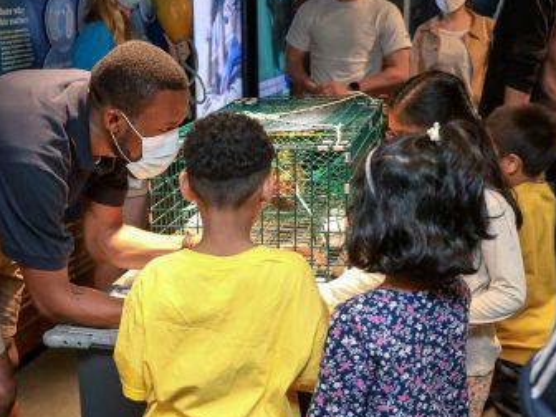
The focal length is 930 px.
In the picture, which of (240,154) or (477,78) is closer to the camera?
(240,154)

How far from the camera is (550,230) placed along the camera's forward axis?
2.67 meters

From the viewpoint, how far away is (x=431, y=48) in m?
5.19

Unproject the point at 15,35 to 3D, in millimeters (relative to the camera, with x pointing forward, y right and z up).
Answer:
(3968, -1135, 751)

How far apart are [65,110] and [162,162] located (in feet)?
0.92

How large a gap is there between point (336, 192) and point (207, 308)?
2.30 ft

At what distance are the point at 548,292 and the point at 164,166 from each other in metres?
1.12

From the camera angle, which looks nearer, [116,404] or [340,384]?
[340,384]

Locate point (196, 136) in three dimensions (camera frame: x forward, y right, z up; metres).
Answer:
(1.84, -0.16, 0.14)

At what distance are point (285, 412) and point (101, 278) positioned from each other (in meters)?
0.98

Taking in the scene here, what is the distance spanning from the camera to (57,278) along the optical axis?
216 centimetres

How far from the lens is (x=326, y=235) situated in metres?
2.28

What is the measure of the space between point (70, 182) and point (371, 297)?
1.06 metres

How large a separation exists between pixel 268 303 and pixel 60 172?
2.39 ft

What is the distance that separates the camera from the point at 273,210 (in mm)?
2369

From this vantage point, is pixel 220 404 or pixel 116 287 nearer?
pixel 220 404

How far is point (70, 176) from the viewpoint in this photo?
237cm

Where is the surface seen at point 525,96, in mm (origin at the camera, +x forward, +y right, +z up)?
(3580, 899, 405)

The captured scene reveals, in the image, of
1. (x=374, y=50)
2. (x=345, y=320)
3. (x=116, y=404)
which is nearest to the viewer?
(x=345, y=320)

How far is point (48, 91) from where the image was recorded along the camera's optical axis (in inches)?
91.6

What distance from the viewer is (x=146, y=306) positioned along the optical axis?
182 cm

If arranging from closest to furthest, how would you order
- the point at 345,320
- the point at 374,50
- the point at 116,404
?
the point at 345,320 → the point at 116,404 → the point at 374,50

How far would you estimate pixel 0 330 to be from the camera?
8.56ft
